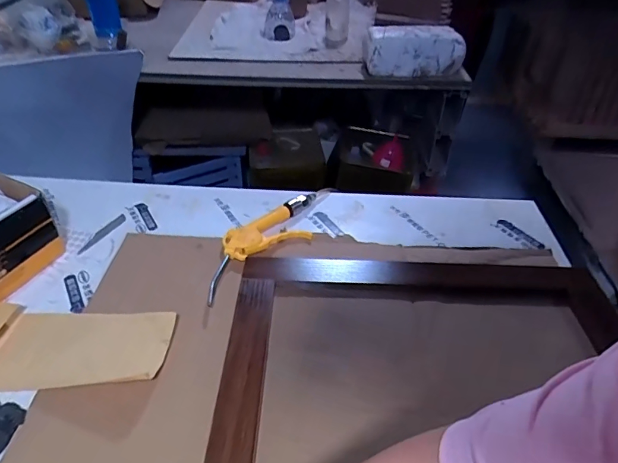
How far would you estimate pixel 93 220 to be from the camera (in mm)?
738

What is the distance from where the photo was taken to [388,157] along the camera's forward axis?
146.7cm

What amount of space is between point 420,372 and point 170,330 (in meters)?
0.297

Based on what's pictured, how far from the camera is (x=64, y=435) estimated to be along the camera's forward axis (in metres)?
0.435

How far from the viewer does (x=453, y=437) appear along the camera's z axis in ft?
0.853

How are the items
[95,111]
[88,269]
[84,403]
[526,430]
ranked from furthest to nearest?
1. [95,111]
2. [88,269]
3. [84,403]
4. [526,430]

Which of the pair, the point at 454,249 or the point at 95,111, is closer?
the point at 454,249

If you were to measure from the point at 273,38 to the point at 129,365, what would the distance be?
4.240 feet

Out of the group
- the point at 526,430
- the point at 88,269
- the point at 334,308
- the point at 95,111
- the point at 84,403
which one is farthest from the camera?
the point at 95,111

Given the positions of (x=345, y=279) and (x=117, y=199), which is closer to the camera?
(x=345, y=279)

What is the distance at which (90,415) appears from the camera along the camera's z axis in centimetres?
44.7

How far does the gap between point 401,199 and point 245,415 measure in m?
0.473

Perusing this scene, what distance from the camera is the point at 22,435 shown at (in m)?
0.439

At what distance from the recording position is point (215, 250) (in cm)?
64.5

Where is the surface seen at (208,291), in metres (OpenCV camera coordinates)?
(-0.131, 0.078, 0.576)

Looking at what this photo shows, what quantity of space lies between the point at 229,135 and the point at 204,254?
1.027 meters

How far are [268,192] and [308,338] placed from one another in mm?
343

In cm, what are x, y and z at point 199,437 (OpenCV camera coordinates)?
(-10.4, 19.5, 41.9)

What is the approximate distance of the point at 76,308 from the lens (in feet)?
1.889

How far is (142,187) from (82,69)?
19.48 inches

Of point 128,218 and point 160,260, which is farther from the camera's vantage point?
point 128,218

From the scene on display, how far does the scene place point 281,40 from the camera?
4.965 ft

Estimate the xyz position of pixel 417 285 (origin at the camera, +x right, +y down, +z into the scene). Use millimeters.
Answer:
(145, 73, 594)
